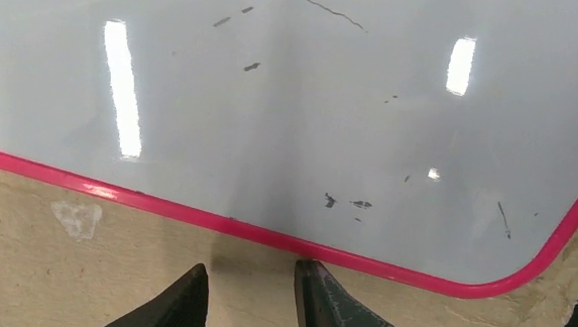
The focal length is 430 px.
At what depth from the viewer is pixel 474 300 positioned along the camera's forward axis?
151 millimetres

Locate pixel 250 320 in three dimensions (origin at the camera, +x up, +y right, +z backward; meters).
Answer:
(-0.059, -0.014, -0.158)

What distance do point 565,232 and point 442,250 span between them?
3.9 centimetres

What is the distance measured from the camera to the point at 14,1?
0.382ft

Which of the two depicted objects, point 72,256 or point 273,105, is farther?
point 72,256

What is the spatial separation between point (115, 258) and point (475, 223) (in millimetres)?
122

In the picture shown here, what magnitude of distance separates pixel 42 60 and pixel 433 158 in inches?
4.56

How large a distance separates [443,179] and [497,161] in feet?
0.054

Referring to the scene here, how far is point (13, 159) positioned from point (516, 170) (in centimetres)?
15.6

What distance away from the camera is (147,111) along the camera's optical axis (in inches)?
5.02

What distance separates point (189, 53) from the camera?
121 millimetres

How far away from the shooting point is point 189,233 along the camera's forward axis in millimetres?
144

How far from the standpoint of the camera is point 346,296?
0.357ft

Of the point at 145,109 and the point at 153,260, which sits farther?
the point at 153,260

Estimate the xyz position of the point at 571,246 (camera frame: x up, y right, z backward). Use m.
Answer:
(-0.028, 0.093, -0.142)

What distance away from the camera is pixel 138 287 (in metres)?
0.153

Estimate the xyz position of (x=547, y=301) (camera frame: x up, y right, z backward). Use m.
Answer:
(-0.049, 0.092, -0.151)

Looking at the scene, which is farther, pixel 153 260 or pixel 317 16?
pixel 153 260

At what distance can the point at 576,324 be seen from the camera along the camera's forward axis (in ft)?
0.517

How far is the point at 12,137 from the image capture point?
0.132 meters
